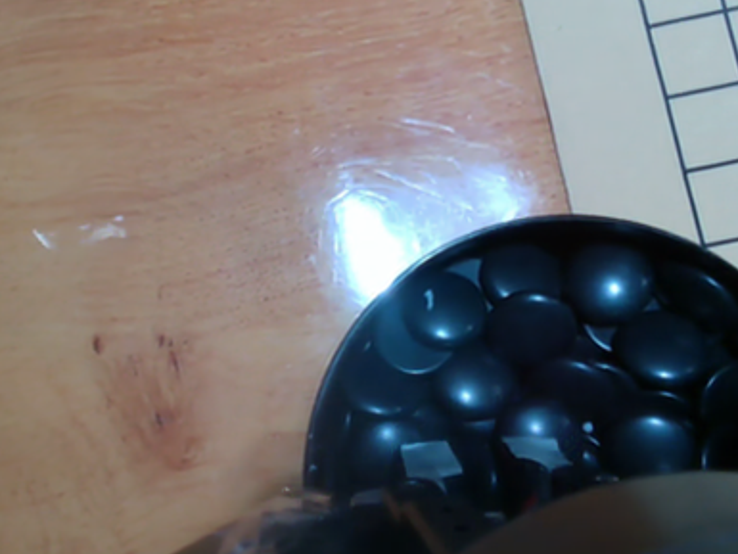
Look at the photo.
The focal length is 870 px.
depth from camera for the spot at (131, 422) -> About 0.254 meters.
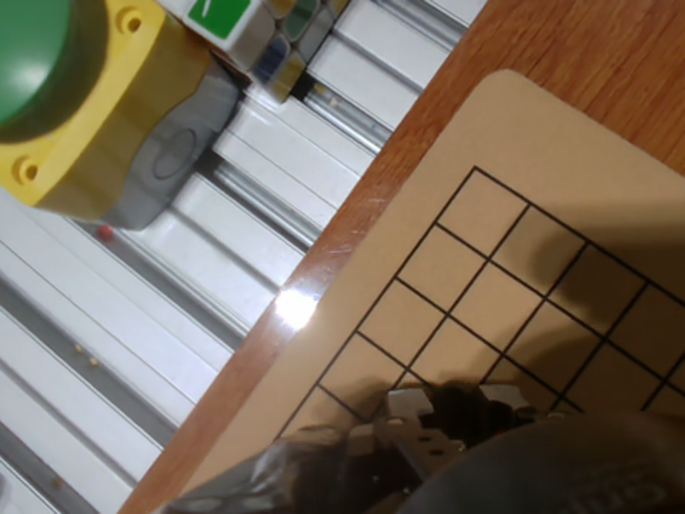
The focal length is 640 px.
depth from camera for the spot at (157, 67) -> About 0.192 meters.
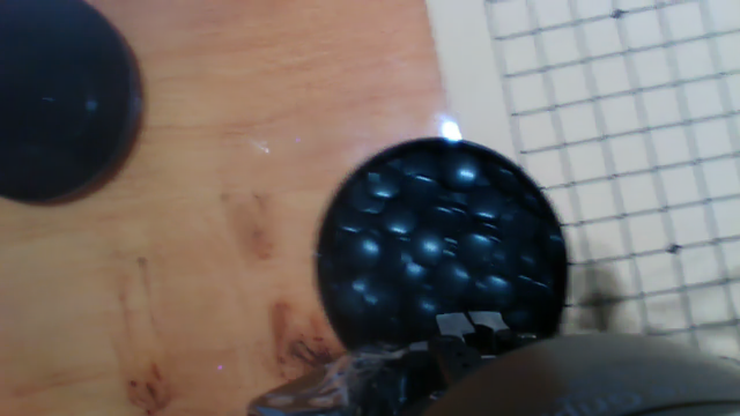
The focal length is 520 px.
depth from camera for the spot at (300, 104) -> About 0.321 meters.
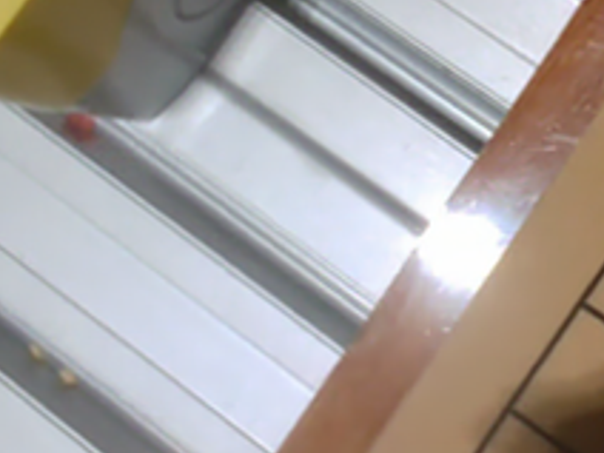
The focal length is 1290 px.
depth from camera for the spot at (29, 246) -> About 0.272 meters.
